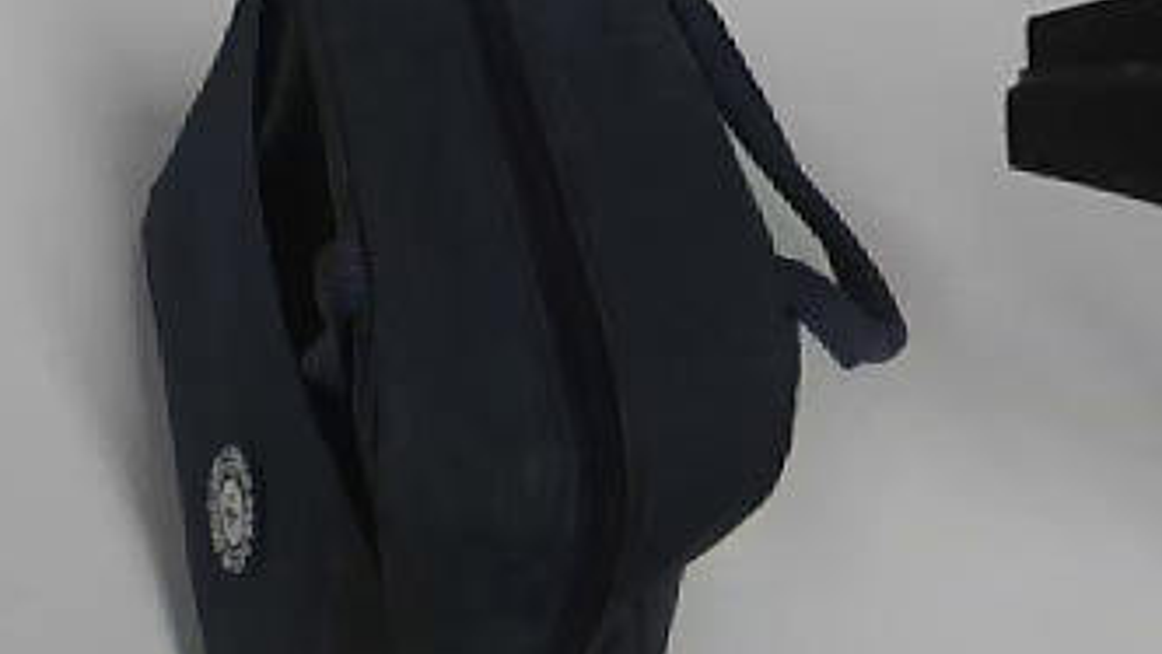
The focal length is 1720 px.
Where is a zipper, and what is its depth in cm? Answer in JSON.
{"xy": [579, 340], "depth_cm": 39.6}
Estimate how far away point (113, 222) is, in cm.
60.1
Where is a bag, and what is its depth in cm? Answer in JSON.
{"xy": [477, 306], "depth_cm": 39.3}
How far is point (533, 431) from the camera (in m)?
0.382
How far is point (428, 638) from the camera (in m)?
0.385
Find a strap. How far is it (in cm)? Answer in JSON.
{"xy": [852, 316], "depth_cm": 44.6}
